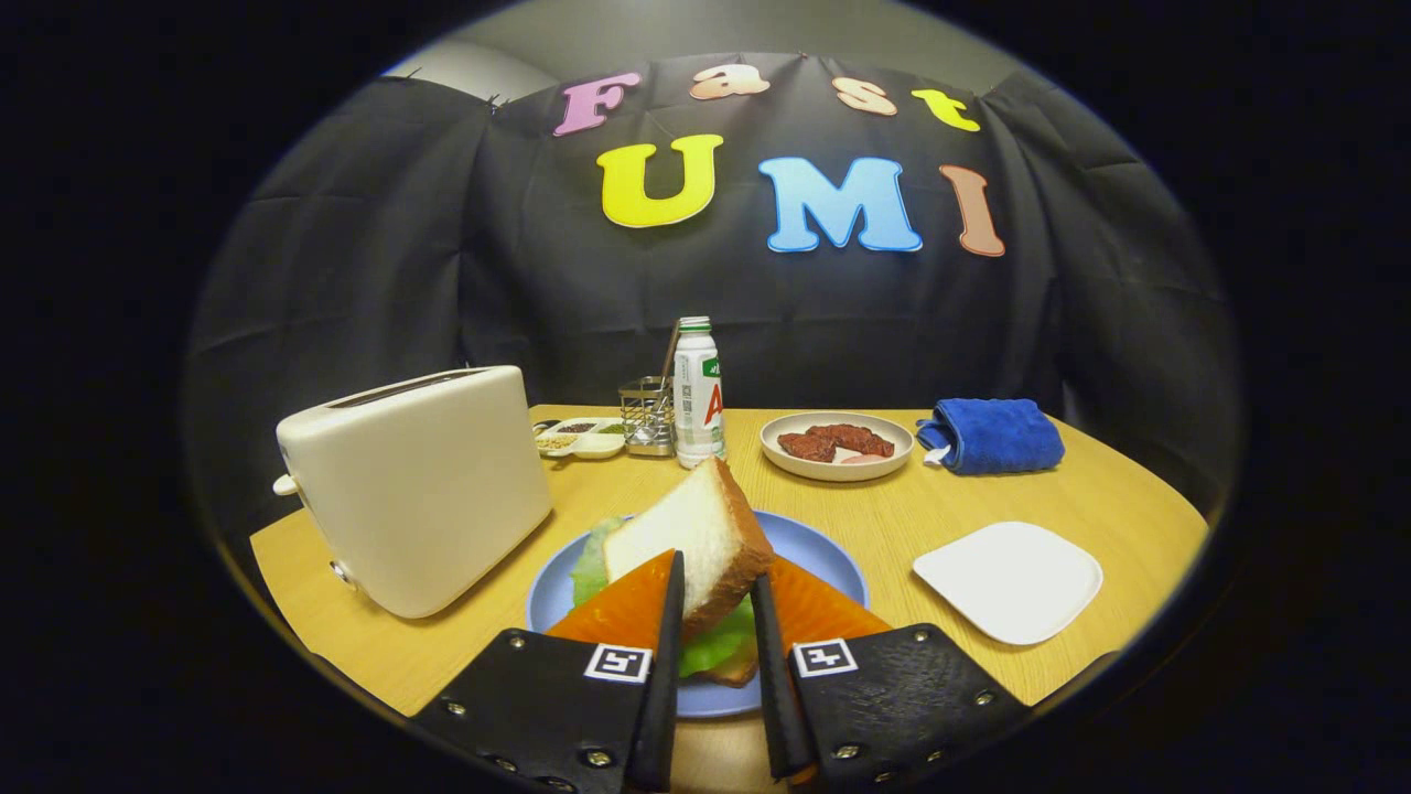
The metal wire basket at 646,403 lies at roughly 0.507 m from the camera.
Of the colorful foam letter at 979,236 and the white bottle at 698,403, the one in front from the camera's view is the white bottle.
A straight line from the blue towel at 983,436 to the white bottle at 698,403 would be 0.366 m long.
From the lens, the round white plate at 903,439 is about 0.455 m away.
